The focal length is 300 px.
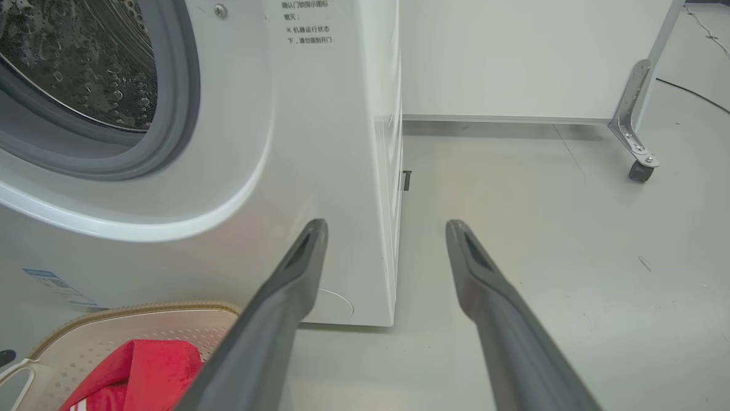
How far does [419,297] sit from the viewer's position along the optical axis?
506 mm

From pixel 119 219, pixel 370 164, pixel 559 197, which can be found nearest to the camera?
pixel 370 164

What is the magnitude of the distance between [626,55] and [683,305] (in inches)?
21.18

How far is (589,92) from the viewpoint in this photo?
715 mm

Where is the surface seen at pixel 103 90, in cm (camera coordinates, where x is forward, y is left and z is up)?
(50.5, 42.8, 18.9)

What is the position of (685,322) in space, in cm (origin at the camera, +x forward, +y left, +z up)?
(42.4, -49.9, -18.1)

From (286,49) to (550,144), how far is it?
0.84 meters

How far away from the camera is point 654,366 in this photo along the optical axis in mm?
383

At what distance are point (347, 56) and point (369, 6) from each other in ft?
0.11

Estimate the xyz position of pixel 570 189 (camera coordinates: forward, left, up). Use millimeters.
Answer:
(679, -471, 38)

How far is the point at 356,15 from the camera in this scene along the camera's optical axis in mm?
187

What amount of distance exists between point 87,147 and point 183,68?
0.600ft

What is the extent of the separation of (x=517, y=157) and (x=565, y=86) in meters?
0.19

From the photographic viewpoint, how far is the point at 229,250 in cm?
34.3

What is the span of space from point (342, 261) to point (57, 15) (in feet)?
1.93

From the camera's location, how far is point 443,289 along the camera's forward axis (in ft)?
1.68

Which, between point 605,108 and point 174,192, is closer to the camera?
point 174,192

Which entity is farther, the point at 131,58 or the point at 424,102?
the point at 424,102

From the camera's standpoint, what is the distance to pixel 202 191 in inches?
12.33

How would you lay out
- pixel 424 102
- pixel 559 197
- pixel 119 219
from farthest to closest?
pixel 424 102 > pixel 559 197 > pixel 119 219

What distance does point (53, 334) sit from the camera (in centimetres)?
34.4

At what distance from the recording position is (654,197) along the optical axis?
635mm
